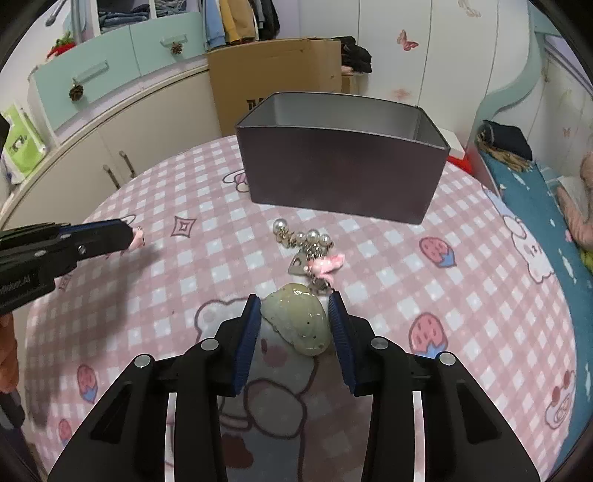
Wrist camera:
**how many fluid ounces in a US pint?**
16 fluid ounces

**Range to the spot at pixel (x=176, y=228)? [centimetres] Return JSON.**
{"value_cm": 17.5}

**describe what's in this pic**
A gripper's black jaws are around a pale greenish pendant with beads and a pink charm, on a pink checked tablecloth with a dark grey bin behind it and a second gripper at the left.

**Report the depth value at the pale green shell pendant located at (x=298, y=323). [centimetres] Return JSON.**
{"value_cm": 11.4}

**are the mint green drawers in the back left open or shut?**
Shut

**Not the pixel distance, the real one: how far is the pale green shell pendant located at (x=298, y=323) from the spot at pixel (x=487, y=227)? [centimetres] Return JSON.**
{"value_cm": 19.1}

